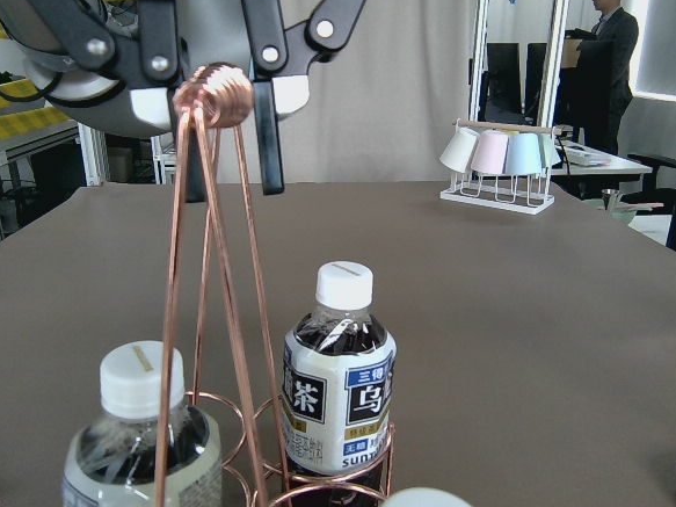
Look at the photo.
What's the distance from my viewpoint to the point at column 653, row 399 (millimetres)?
539 mm
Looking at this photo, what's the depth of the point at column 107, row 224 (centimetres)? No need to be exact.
108 cm
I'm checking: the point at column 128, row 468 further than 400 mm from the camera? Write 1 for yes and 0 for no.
0
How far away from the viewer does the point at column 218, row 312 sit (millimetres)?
714 mm
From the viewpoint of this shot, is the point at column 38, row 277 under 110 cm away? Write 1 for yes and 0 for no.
1
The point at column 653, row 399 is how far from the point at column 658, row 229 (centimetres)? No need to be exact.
99 cm
